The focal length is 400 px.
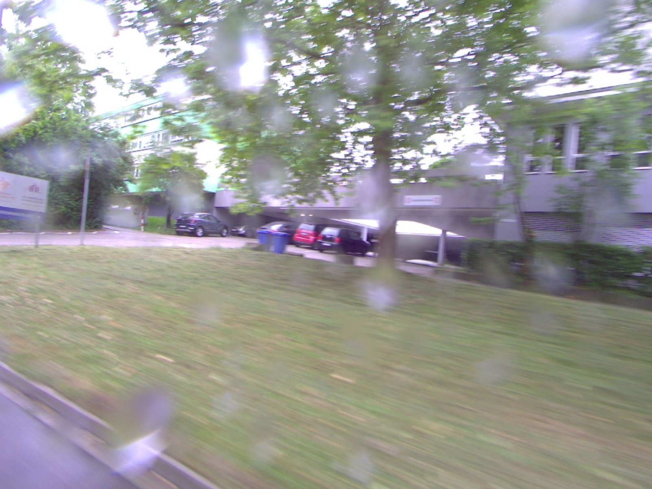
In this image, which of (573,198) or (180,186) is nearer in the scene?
(573,198)

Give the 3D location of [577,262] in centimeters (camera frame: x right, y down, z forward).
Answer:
(872, 60, 1360)

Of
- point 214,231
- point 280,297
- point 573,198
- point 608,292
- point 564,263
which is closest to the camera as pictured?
point 280,297

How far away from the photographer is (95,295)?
6.87 meters

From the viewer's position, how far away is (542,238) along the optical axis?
16.8 m

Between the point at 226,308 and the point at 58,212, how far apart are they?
692 inches

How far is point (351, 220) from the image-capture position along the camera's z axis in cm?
2982

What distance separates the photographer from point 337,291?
29.2 feet

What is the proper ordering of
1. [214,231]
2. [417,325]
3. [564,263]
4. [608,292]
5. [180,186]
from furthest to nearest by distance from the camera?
[180,186]
[214,231]
[564,263]
[608,292]
[417,325]

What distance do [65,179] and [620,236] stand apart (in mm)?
24651

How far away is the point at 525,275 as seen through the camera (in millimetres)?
14693

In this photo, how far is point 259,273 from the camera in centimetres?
1073

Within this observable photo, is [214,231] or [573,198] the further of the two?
[214,231]

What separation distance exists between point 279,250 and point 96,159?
10.2m

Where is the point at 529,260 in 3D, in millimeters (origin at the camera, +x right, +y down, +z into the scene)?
(7640, 568, 14764)

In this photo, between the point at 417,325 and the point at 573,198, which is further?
the point at 573,198

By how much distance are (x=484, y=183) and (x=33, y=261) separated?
14.5 m

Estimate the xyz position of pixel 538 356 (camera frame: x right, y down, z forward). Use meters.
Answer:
(2.86, 1.45, 5.27)

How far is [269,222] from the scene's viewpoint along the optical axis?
37.3 m

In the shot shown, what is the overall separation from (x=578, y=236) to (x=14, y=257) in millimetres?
19054

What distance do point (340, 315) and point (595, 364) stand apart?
3.69m

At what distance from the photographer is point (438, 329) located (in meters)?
6.33

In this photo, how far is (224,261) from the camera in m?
12.7
